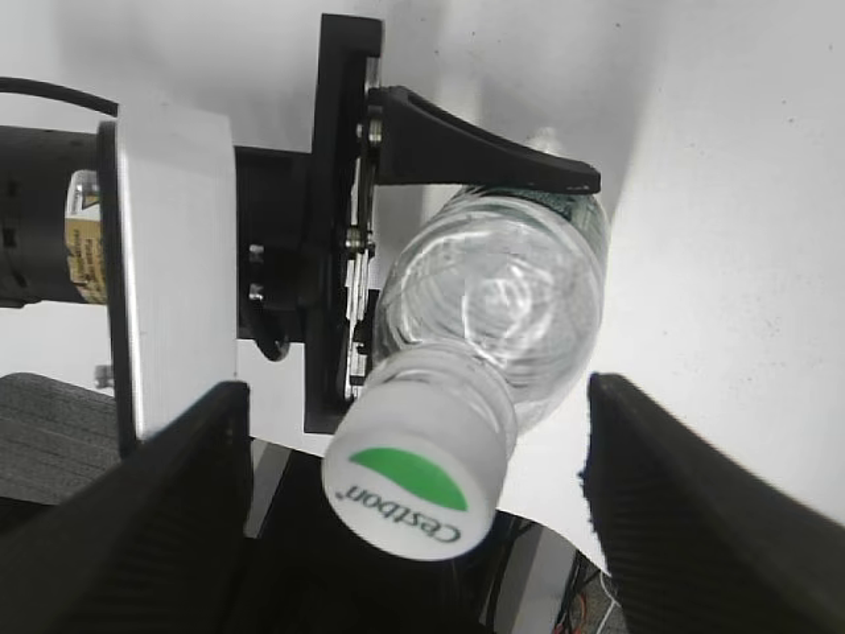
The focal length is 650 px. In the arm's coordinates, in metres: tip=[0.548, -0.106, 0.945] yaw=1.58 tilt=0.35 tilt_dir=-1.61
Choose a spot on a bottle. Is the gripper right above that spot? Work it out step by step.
Bottle: pixel (489, 311)
Going straight down, the gripper lands at: (419, 427)
Error right in the picture ≈ 0.002 m
Error up in the picture ≈ 0.005 m
Picture right, in the arm's axes = (cos(yaw), sin(yaw)) = (cos(1.58), sin(1.58)) = (-0.009, 1.000)
Picture up, in the arm's axes = (-sin(yaw), cos(yaw)) = (-1.000, -0.009)
Move = error right × picture right + error up × picture up = 0.002 × (-0.009, 1.000) + 0.005 × (-1.000, -0.009) = (-0.005, 0.002) m
New position = tip + move = (0.548, -0.106) + (-0.005, 0.002) = (0.543, -0.104) m
Length of the move = √((-0.005)² + 0.002²) = 0.005 m
Lined up (within 0.02 m)? 0.005 < 0.02, so yes
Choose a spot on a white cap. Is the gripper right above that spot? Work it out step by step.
White cap: pixel (415, 462)
Going straight down, the gripper lands at: (419, 427)
Error right in the picture ≈ 0.002 m
Error up in the picture ≈ -0.001 m
Picture right, in the arm's axes = (cos(yaw), sin(yaw)) = (cos(1.58), sin(1.58)) = (-0.009, 1.000)
Picture up, in the arm's axes = (-sin(yaw), cos(yaw)) = (-1.000, -0.009)
Move = error right × picture right + error up × picture up = 0.002 × (-0.009, 1.000) + (-0.001) × (-1.000, -0.009) = (0.001, 0.002) m
New position = tip + move = (0.548, -0.106) + (0.001, 0.002) = (0.549, -0.104) m
Length of the move = √(0.001² + 0.002²) = 0.002 m
Lined up (within 0.02 m)? 0.002 < 0.02, so yes
